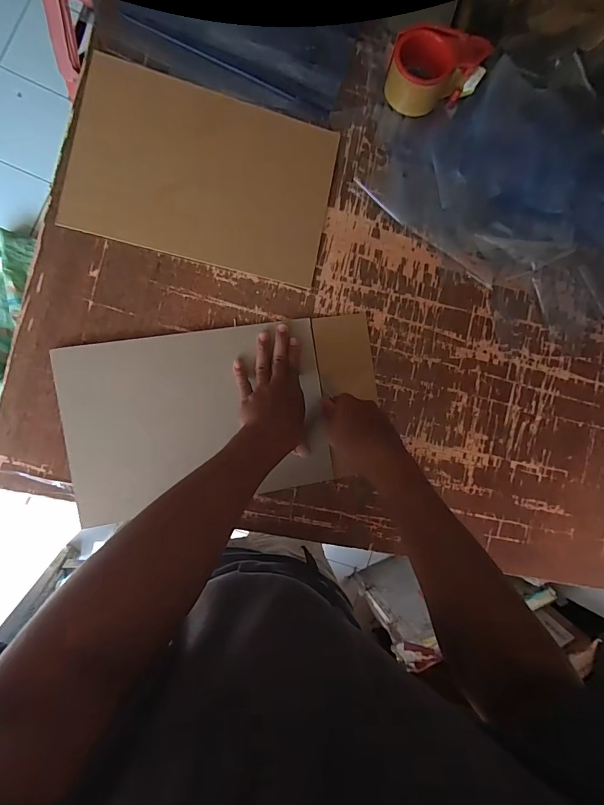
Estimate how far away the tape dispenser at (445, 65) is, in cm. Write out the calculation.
Endpoints: (390, 55), (491, 54)
Actual size: about 14.4 cm
Apparent size = sqrt((491 - 390)^2 + (55 - 54)^2) = 101 px
Focal length: about 400 px
Depth = focal length * actual size / apparent size = 400 * 14.4 / 101 = 57.0 cm
